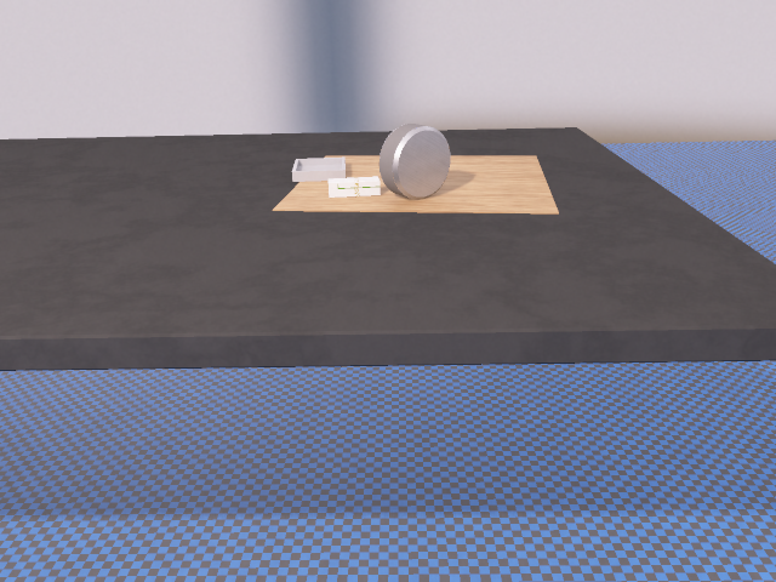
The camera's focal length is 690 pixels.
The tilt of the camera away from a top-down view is 67°.
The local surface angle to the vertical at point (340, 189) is 0°.
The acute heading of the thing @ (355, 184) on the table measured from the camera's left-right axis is 6°.
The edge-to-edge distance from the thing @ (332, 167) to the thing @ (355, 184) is 0.069 m.
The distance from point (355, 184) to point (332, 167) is 0.149 m.
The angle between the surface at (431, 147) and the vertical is 0°.
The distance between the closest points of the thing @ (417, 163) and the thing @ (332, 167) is 0.112 m.
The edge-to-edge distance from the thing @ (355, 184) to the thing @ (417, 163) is 0.016 m.
